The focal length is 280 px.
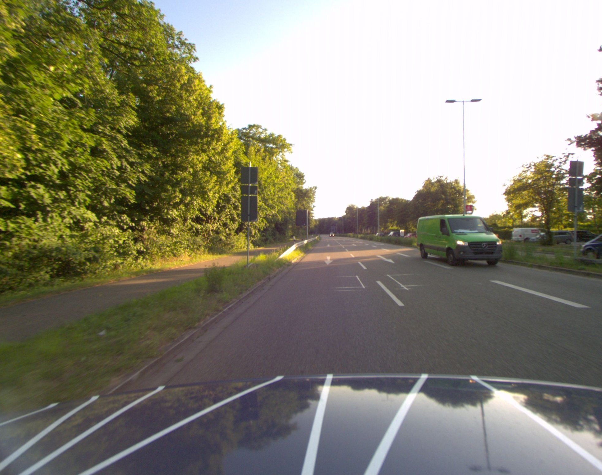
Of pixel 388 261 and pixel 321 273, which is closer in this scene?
pixel 321 273

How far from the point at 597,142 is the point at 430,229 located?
12.2 meters

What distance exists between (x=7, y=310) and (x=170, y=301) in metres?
3.10

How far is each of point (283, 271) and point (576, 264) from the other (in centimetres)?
1090

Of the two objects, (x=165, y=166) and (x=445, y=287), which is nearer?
(x=445, y=287)

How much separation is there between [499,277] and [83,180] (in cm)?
1441

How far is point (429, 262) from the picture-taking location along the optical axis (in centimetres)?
1410

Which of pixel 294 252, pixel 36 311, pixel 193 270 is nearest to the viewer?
pixel 36 311

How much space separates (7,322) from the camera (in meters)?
5.77

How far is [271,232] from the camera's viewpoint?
3743 cm

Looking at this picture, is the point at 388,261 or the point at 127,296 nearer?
the point at 127,296

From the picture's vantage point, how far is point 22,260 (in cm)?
822

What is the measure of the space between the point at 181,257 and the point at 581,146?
2514cm

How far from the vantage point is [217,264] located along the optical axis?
14.9m

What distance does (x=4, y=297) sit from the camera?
822cm

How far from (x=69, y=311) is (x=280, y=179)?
2678cm

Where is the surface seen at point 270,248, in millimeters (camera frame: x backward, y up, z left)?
(-28418, -1081, 2822)

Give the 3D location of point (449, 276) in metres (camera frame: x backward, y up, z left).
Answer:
(-9.66, -1.41, -5.47)

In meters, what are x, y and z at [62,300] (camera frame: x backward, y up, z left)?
(-7.40, -1.50, 5.62)

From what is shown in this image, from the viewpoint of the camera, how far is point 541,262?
10.4 metres

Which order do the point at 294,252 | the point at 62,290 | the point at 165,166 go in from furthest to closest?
1. the point at 294,252
2. the point at 165,166
3. the point at 62,290

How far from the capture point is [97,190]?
11053 mm

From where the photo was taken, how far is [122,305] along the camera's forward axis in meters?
6.84
